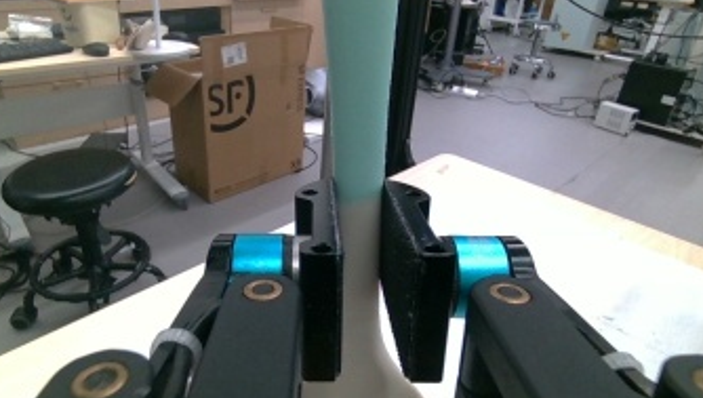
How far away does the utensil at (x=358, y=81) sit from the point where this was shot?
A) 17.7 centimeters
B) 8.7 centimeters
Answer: B
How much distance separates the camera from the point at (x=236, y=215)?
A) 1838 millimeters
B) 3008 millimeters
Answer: A
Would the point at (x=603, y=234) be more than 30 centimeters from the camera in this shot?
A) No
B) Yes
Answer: B
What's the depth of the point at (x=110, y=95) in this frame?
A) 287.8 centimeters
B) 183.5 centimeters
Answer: B
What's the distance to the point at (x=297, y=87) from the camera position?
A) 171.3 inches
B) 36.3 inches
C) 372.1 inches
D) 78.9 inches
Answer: D
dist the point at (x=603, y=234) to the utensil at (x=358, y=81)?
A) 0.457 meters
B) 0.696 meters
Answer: B
